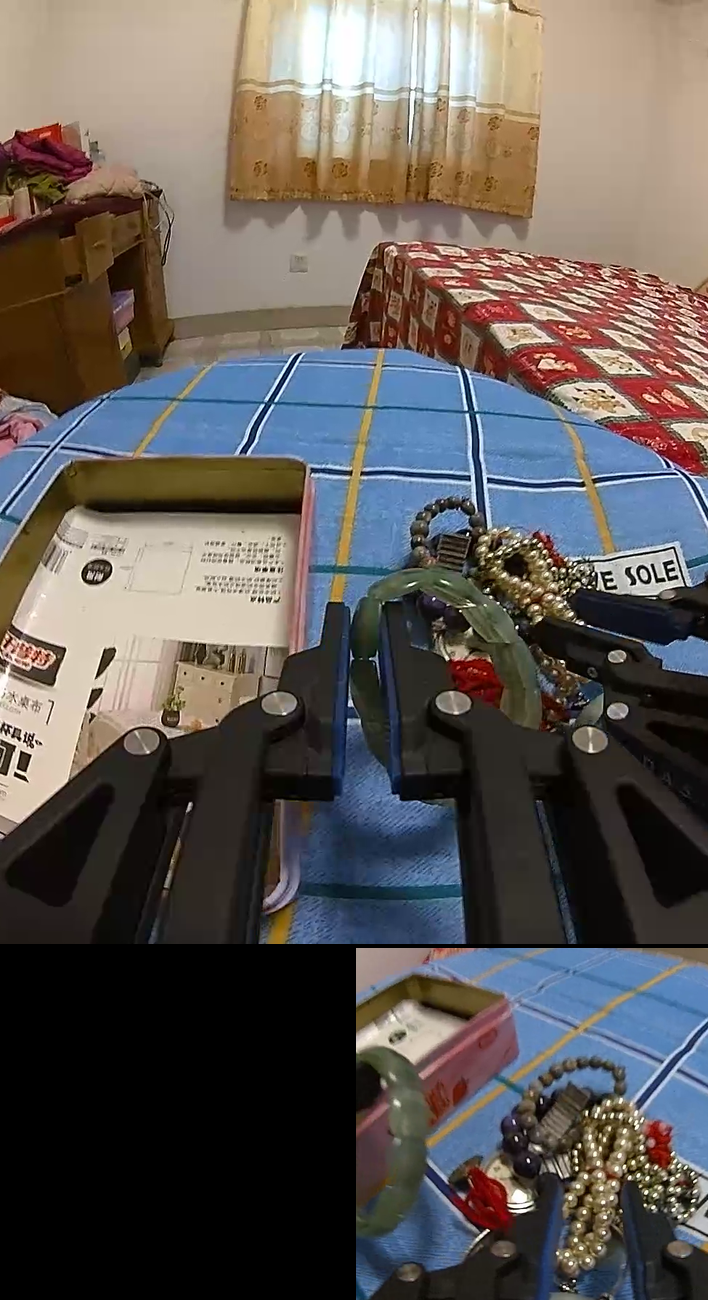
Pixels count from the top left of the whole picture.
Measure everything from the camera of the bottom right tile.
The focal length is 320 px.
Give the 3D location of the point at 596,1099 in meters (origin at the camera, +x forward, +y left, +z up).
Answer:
(0.172, -0.036, 0.013)

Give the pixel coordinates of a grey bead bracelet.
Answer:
(588,1069)

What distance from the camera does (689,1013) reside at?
0.230 metres

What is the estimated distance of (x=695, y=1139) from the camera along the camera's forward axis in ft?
0.518

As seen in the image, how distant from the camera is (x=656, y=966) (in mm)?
296

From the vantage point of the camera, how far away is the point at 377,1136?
144 millimetres

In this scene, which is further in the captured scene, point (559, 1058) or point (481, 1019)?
point (559, 1058)

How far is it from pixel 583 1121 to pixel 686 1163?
60mm

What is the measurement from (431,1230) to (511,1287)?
93mm

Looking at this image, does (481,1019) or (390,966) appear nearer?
(481,1019)

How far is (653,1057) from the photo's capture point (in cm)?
20.4

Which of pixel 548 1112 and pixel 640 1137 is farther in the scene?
pixel 548 1112

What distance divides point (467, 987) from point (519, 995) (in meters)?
0.069

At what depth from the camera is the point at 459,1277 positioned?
6.9 centimetres

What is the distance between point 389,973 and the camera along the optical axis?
1.157 m

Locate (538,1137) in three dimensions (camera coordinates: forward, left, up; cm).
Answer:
(15.5, -0.3, -0.7)

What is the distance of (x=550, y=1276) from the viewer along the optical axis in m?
0.077

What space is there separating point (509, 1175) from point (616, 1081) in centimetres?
8.2
